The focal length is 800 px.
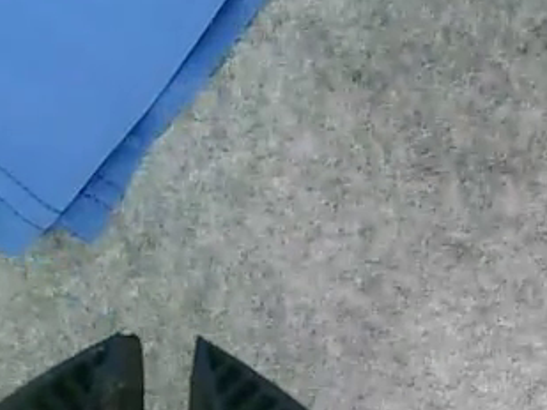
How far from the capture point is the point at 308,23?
8.56 inches

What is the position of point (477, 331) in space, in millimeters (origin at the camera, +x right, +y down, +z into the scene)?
(62, 39, 250)

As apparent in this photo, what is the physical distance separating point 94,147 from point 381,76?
8.1 centimetres

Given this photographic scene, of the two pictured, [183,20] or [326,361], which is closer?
[183,20]

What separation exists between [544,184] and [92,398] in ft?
0.551

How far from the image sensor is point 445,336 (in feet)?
0.815

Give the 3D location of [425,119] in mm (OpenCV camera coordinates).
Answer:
(42, -24, 230)

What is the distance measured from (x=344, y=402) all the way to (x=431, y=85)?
9.8cm

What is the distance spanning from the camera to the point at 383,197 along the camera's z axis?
0.767ft

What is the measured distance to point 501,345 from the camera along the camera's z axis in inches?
9.96

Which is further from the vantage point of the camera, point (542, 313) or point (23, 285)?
point (542, 313)

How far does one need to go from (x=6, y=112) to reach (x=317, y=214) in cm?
9.1

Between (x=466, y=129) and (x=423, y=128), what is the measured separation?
12mm

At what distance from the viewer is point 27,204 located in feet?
0.703

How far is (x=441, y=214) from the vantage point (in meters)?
0.238

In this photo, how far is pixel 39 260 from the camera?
0.718ft

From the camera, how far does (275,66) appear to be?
0.219 m

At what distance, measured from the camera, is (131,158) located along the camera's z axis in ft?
0.715

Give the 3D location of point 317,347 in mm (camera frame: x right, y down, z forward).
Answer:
(13, 43, 241)

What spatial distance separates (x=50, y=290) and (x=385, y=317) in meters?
0.099
